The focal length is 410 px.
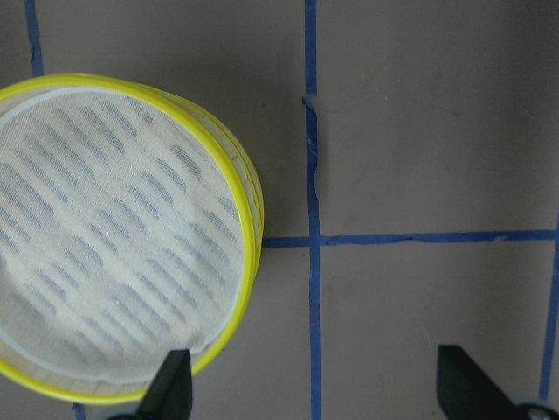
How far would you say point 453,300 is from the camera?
40.1 centimetres

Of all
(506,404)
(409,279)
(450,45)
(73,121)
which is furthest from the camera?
(409,279)

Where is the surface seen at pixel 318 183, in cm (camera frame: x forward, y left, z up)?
(37.9, -3.5, 2.5)

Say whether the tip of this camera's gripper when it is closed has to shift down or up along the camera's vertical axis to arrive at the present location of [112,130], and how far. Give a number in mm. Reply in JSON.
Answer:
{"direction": "up", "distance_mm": 113}

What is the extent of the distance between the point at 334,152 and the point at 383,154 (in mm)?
44

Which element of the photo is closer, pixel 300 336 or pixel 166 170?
pixel 166 170

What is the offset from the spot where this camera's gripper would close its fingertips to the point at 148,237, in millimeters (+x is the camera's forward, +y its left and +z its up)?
(139, 109, 37)

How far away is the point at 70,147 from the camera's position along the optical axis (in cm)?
28.4

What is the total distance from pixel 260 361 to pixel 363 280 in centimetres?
13.4

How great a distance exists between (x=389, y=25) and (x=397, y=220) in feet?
0.569

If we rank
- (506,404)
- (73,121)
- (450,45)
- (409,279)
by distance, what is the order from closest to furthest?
(506,404)
(73,121)
(450,45)
(409,279)

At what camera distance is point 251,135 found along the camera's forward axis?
1.214ft

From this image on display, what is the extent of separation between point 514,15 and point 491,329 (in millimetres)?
294

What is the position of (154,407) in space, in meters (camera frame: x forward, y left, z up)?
(0.110, 0.035, -0.054)

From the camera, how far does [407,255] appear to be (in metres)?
0.392

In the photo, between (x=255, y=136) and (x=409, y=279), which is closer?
(x=255, y=136)

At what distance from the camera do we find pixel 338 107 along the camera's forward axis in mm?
366

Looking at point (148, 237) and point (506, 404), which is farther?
point (148, 237)

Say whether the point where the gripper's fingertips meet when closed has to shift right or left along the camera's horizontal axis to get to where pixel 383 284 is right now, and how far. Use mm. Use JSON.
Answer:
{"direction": "right", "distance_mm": 89}

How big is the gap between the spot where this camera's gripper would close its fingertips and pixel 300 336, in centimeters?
25.8

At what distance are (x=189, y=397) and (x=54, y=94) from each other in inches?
8.36

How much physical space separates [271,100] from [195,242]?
0.490ft

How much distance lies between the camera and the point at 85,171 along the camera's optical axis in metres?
0.289

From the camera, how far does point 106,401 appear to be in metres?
0.283

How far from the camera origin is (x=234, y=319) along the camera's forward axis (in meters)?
0.275

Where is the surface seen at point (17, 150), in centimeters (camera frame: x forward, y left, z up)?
(28.1, 18.3, 4.1)

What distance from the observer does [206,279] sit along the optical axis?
30.2 cm
